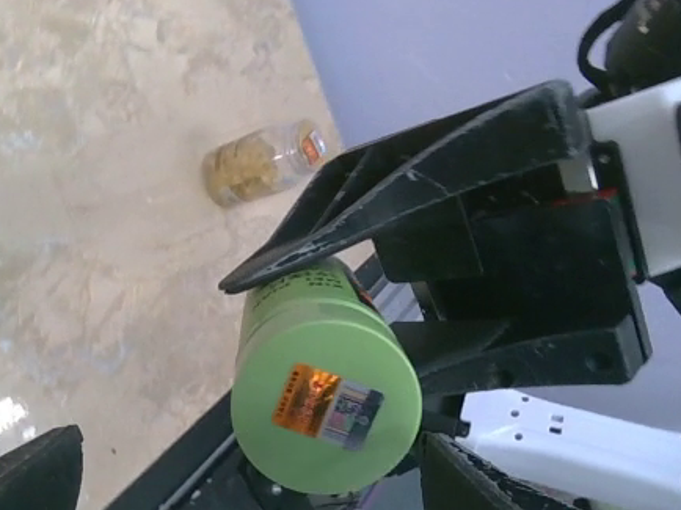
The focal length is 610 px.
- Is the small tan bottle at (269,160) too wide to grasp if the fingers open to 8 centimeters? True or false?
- false
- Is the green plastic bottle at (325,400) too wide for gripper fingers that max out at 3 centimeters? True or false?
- true
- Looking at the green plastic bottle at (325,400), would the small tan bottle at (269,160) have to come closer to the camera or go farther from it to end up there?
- closer
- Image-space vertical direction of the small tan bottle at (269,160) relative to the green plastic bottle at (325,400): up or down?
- up
